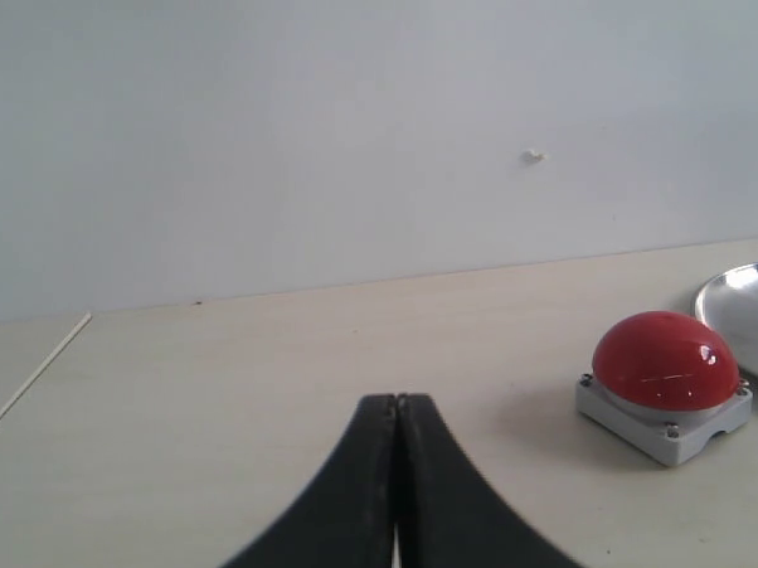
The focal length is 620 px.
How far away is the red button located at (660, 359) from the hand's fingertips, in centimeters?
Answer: 33.0cm
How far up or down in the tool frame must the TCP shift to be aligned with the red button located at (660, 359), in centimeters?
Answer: down: 12.0cm
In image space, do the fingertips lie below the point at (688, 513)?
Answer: no
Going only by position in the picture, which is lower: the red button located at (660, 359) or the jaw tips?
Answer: the jaw tips
